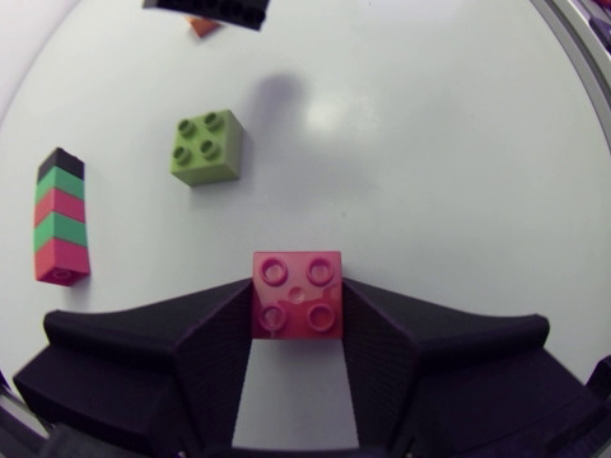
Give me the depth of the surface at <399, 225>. 121mm
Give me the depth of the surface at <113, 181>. 164mm
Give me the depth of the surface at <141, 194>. 155mm
